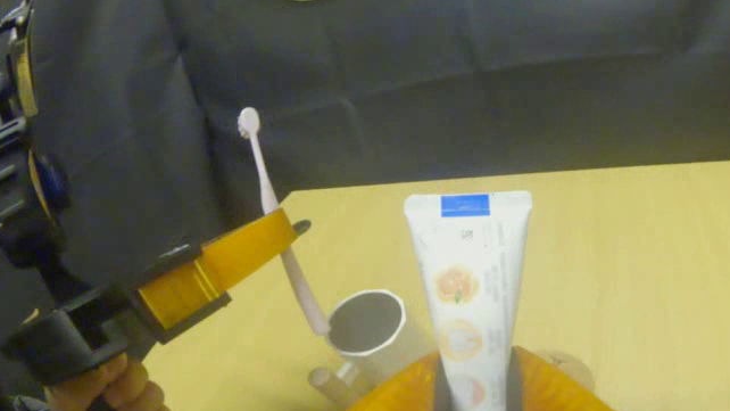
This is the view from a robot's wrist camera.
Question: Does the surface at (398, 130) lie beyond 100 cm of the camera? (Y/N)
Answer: N

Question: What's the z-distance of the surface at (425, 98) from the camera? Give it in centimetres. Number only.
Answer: 65.0

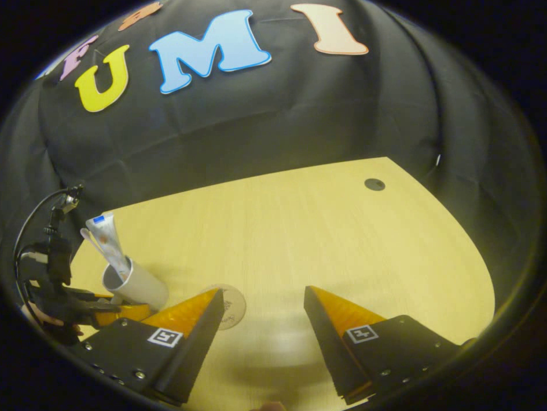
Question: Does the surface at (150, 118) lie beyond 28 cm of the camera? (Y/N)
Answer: Y

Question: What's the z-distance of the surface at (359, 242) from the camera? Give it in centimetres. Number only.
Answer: 29.1

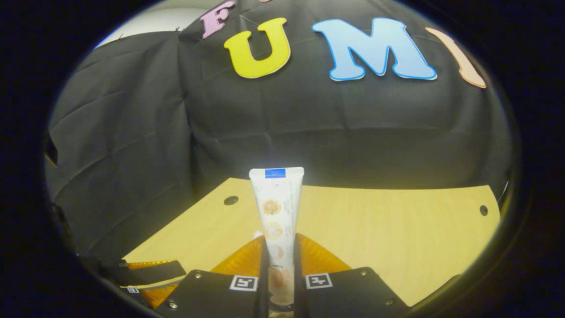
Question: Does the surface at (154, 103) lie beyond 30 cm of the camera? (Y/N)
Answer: Y

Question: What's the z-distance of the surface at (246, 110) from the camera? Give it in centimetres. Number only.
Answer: 59.7

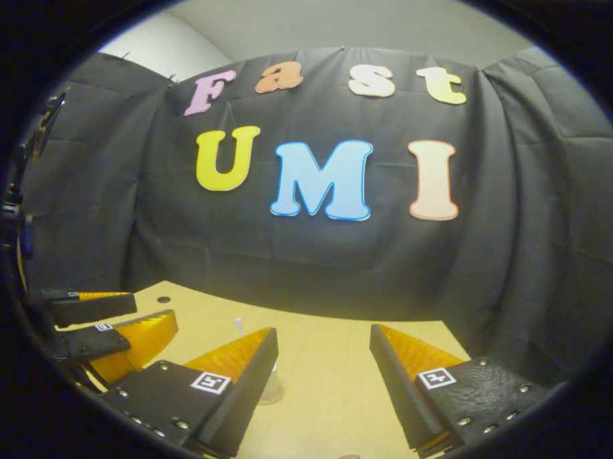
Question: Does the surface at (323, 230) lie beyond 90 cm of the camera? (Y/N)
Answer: N

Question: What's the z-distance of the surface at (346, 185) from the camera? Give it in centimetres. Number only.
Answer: 69.4

